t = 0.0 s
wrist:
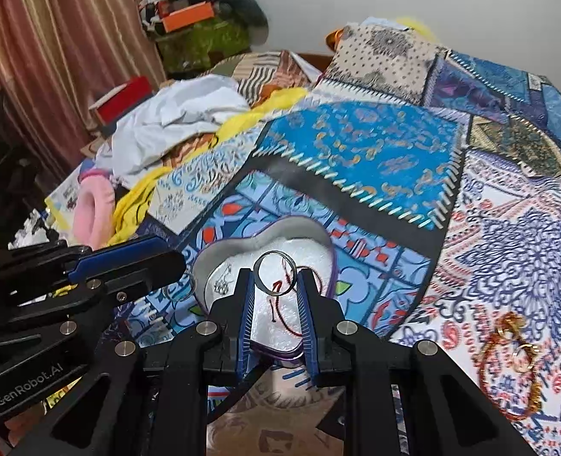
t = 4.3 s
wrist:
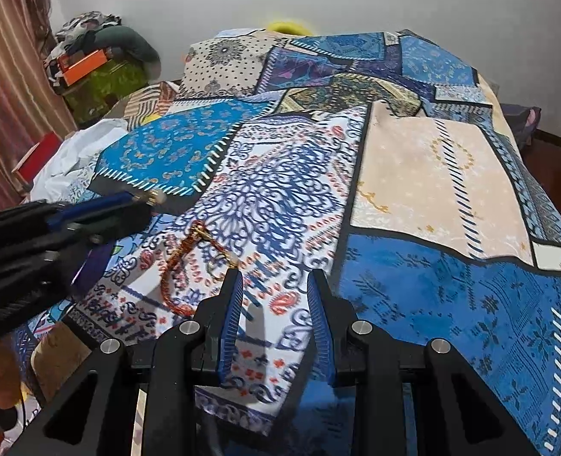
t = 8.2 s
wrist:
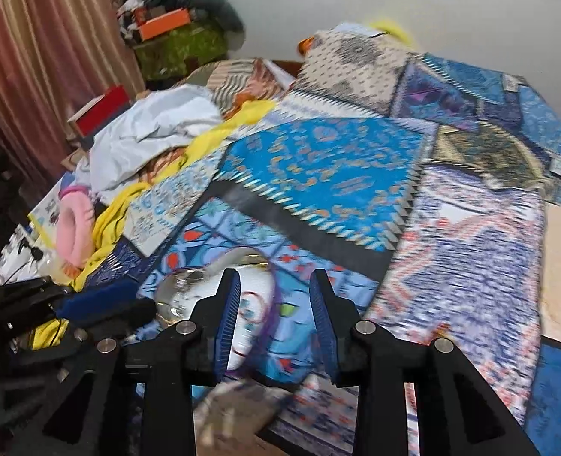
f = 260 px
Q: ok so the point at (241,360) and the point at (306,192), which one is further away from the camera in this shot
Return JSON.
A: {"estimate": "point at (306,192)"}
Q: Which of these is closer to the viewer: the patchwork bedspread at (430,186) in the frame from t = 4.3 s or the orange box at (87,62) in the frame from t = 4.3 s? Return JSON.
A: {"estimate": "patchwork bedspread"}
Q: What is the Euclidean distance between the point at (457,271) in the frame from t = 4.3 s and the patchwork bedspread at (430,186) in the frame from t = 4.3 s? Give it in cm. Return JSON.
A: {"estimate_cm": 9.4}
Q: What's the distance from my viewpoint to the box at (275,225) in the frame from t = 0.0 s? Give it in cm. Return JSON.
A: {"estimate_cm": 19.4}
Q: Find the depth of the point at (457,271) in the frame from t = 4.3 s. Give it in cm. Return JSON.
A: {"estimate_cm": 14.4}
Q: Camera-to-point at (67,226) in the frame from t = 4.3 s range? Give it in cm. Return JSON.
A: {"estimate_cm": 9.6}
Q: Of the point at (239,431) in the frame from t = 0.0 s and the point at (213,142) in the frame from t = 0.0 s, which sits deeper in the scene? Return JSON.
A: {"estimate": "point at (213,142) in the frame from t = 0.0 s"}
